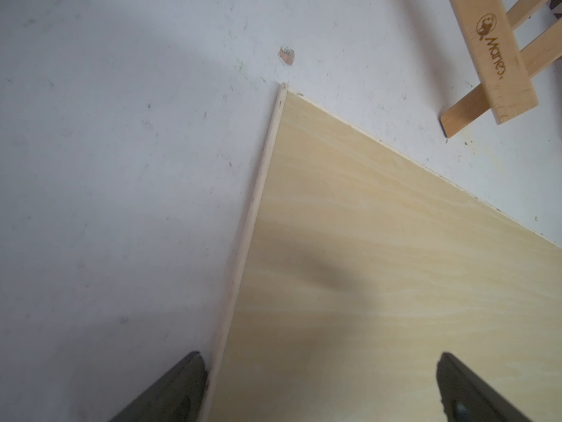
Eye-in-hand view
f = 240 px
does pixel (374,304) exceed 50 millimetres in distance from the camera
Yes.

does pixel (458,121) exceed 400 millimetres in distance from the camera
No.

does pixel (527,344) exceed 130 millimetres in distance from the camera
Yes.

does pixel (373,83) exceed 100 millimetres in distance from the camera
Yes.

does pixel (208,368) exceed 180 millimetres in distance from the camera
No.

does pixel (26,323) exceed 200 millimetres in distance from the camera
No.

